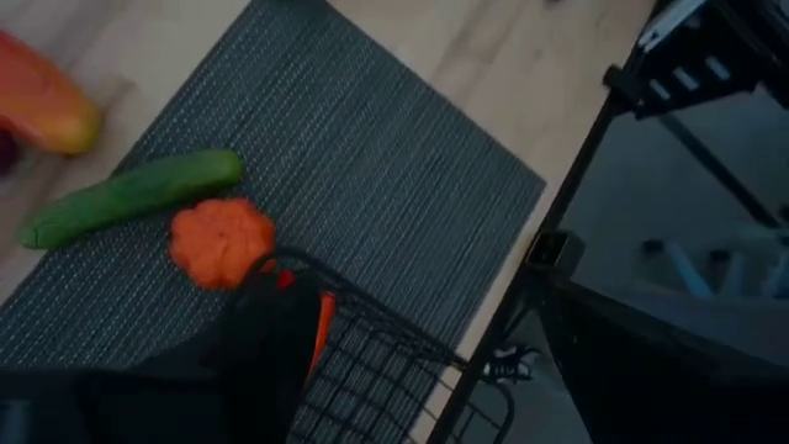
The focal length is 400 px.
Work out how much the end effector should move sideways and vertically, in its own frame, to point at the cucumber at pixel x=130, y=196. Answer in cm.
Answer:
21.5 left; 2.7 down
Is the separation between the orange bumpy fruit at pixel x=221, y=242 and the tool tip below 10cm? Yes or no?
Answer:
No.
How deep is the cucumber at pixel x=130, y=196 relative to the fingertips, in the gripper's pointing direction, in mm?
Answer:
195
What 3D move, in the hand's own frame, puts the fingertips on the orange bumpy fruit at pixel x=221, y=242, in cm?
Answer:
14.4 left; 5.9 down; 18.1 forward
